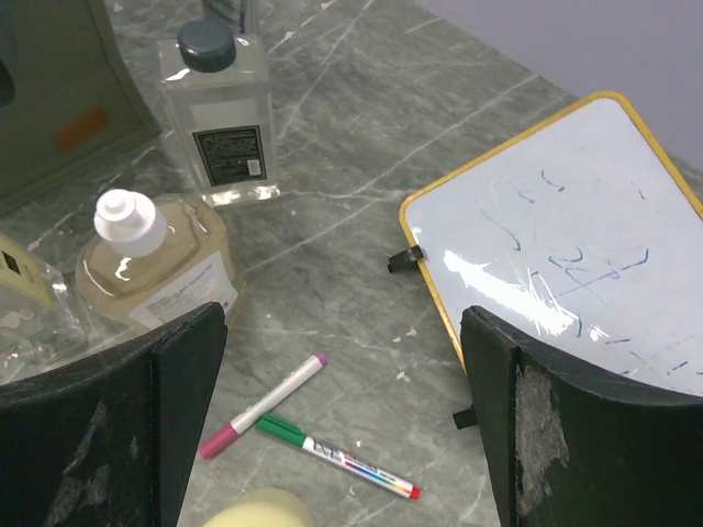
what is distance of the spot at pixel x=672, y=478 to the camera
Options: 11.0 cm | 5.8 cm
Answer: 5.8 cm
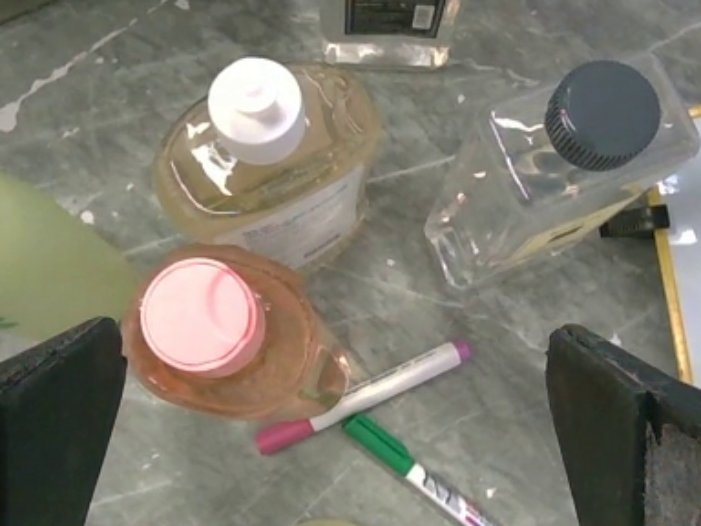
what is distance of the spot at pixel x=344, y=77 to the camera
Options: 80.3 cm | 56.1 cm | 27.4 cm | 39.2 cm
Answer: 27.4 cm
